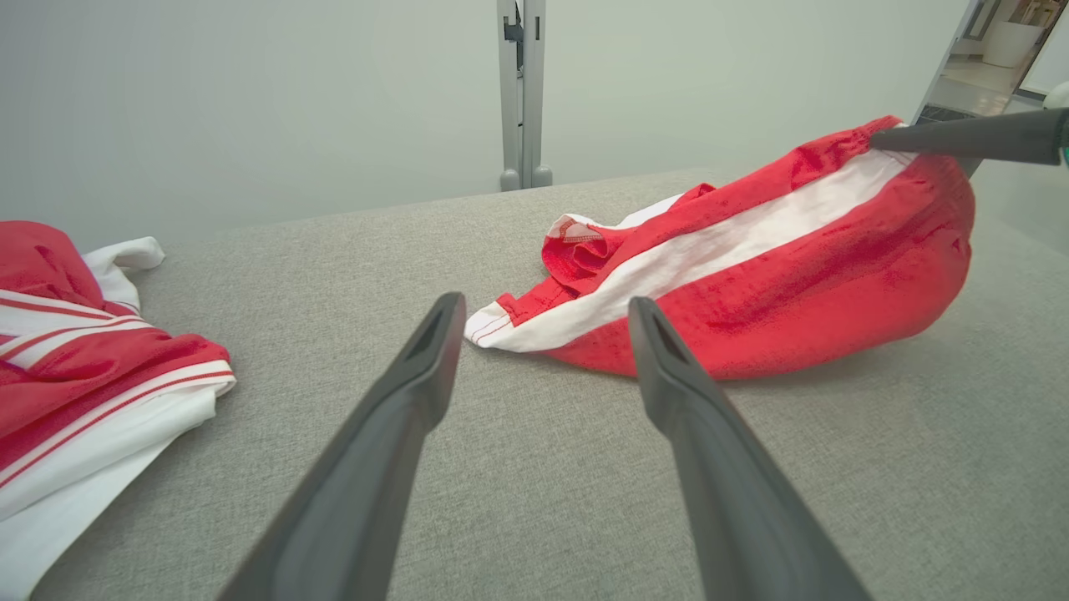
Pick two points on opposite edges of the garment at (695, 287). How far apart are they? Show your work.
Physical size ~ 27.5 cm
Endpoints: (500, 347), (974, 203)
Size in the image = sqrt((974 - 500)**2 + (347 - 203)**2) = 495 px
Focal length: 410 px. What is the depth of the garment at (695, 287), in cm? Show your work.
Distance = focal length * physical size / size in the image = 410 * 27.5 / 495 = 22.8 cm
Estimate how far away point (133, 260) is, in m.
0.312
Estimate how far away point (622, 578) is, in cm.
17.2
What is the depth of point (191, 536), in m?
0.174
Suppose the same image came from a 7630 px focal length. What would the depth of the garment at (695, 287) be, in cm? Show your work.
Distance = focal length * physical size / size in the image = 7630 * 27.5 / 495 = 423.9 cm
